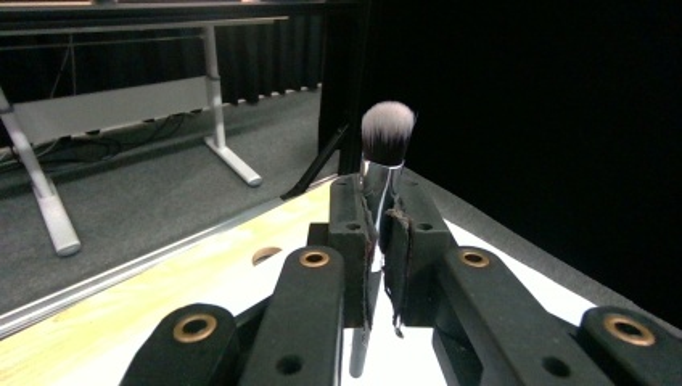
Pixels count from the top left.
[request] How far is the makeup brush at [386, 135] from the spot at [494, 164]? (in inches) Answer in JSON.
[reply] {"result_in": 46.7}
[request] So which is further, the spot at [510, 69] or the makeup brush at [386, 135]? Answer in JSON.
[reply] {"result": "spot at [510, 69]"}
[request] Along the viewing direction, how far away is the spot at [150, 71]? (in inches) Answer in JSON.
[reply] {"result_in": 75.7}
